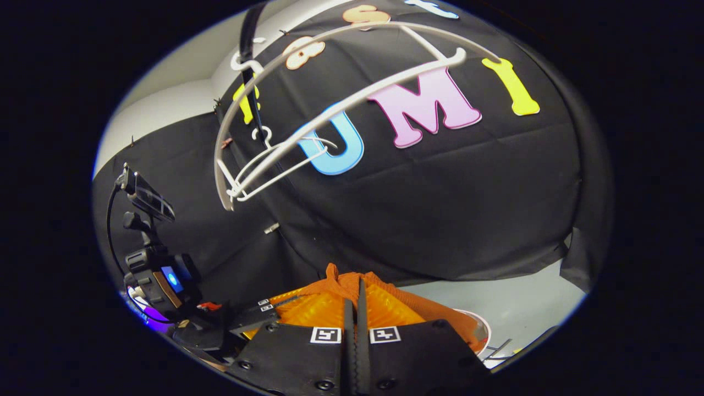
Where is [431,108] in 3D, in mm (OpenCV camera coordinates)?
(272, -373, 491)

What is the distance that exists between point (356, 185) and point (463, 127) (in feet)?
1.717

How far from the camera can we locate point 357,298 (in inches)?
3.99

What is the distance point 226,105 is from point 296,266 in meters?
1.415

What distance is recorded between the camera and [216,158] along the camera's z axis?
17.3 cm

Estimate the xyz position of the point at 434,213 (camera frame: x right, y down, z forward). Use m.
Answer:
(0.343, 0.051, 0.696)

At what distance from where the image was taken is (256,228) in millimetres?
1101

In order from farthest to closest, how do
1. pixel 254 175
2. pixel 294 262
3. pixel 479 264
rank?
pixel 294 262 → pixel 479 264 → pixel 254 175

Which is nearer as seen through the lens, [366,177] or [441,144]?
[441,144]

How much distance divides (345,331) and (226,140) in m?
1.272

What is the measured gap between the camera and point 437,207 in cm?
67.5

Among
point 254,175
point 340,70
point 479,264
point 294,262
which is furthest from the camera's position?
point 294,262

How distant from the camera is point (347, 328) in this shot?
0.231ft

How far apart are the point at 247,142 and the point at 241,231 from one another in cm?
67.6

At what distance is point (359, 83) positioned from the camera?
52.9cm

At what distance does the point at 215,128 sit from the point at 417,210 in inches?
55.63

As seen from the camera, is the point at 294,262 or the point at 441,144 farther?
the point at 294,262

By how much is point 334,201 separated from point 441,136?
590 mm

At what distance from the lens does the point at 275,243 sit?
1.145m

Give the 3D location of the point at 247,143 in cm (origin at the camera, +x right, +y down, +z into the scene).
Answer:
(-64.5, -40.9, 87.3)

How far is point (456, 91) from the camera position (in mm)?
413

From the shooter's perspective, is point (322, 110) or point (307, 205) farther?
point (307, 205)

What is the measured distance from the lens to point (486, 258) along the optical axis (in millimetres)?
696
